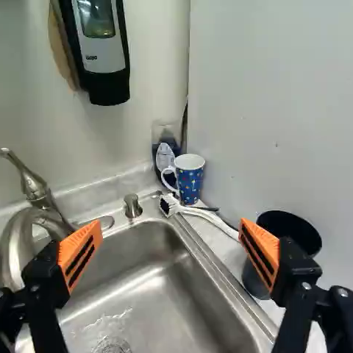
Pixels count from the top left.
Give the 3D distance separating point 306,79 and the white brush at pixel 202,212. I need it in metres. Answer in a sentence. It's about 0.363 m.
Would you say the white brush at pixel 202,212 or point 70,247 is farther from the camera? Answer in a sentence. The white brush at pixel 202,212 is the farther one.
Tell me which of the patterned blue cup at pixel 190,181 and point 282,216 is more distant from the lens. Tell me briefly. Farther: the patterned blue cup at pixel 190,181
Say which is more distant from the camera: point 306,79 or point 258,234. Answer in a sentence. Point 306,79 lies farther out.
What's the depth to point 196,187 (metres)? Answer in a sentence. Point 196,187 sits about 0.525 m away.
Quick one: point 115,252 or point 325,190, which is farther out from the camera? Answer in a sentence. Point 115,252, it's more distant.
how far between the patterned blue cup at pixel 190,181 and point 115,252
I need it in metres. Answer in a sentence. The distance is about 0.299 m.
